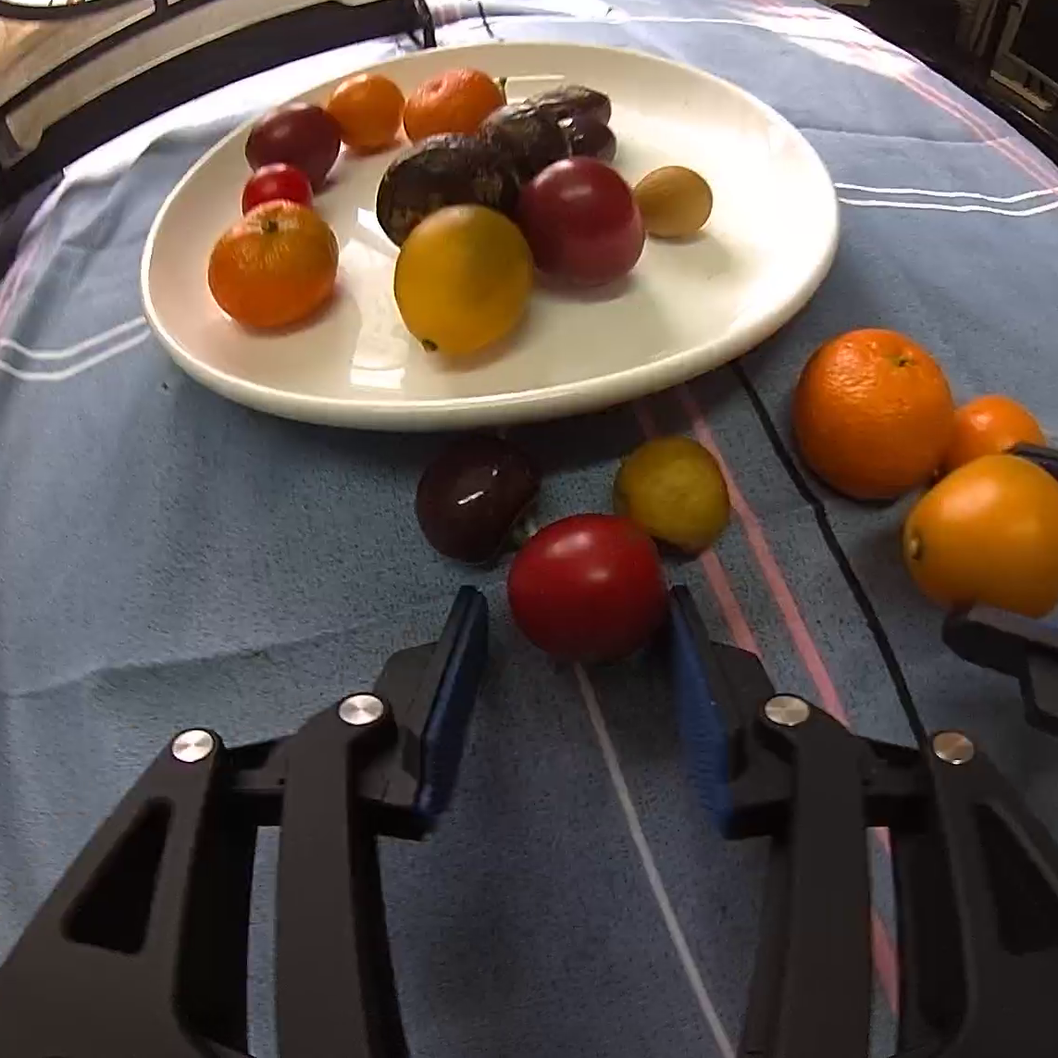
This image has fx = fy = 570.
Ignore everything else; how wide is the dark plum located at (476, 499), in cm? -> 2.4 cm
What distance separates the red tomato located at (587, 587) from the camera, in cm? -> 10.3 cm
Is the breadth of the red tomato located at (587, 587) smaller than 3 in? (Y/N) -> Y
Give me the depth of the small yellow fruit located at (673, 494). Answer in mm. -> 118 mm
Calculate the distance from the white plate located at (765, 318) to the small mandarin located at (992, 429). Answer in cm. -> 7.1 cm
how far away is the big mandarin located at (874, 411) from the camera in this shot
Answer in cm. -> 12.0 cm
